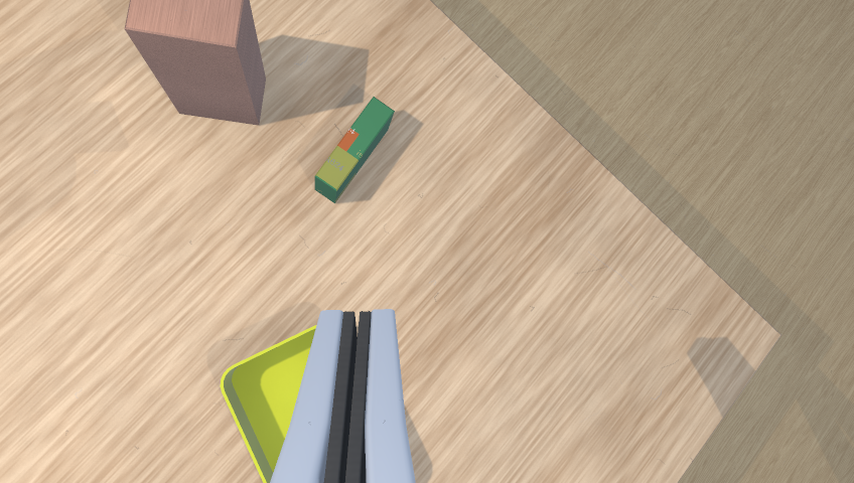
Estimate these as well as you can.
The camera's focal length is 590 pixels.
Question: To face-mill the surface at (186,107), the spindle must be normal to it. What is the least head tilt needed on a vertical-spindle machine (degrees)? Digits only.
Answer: 90

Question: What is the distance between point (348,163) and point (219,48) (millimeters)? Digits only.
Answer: 104

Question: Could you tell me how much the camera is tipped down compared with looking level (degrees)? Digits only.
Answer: 77

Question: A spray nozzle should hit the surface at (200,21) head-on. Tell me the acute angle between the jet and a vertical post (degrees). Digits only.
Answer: 0

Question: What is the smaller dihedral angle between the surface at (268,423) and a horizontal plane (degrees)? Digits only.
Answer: 0

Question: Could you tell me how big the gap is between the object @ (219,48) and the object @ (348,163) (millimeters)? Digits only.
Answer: 55

